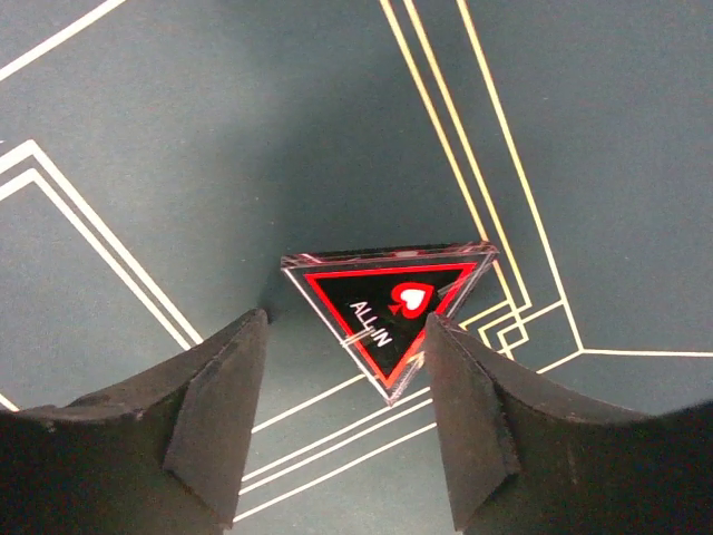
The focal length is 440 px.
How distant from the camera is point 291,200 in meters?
0.14

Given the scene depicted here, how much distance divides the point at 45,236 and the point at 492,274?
0.15 m

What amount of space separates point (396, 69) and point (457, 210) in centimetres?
4.8

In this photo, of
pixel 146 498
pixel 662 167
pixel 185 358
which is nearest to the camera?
pixel 146 498

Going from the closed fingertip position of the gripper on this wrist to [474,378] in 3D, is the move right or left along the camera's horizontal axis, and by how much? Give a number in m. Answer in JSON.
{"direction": "right", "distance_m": 0.028}

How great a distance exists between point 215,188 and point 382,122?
0.177ft

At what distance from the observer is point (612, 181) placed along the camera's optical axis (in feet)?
0.48

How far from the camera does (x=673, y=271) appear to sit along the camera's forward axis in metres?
0.17

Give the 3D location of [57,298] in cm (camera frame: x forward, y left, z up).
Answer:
(14.0, 9.6, -1.0)

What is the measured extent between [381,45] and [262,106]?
37 millimetres

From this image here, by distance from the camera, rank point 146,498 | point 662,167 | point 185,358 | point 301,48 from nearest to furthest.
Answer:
point 146,498 → point 185,358 → point 301,48 → point 662,167

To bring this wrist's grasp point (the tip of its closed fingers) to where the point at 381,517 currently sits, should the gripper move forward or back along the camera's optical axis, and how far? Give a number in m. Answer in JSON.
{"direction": "forward", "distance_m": 0.056}

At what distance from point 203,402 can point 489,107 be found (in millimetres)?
113

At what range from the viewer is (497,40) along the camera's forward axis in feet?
0.41

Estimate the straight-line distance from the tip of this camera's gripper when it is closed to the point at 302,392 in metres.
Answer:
0.04

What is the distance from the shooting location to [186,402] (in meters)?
0.08

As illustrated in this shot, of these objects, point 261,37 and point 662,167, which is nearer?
point 261,37

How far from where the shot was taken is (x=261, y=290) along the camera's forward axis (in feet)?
0.48

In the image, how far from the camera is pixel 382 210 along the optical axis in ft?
0.46

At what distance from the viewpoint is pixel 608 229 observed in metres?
0.15

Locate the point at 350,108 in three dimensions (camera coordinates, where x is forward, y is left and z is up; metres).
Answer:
(0.127, 0.001, 0.046)

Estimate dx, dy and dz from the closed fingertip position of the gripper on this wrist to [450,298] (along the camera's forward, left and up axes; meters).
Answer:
(0.003, -0.036, 0.008)

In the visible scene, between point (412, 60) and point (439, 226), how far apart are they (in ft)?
0.17

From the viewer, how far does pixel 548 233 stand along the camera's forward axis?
15.2 centimetres

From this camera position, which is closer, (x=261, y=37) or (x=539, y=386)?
(x=539, y=386)

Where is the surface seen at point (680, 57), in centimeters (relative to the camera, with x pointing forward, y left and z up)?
(13.3, -10.0, 6.4)
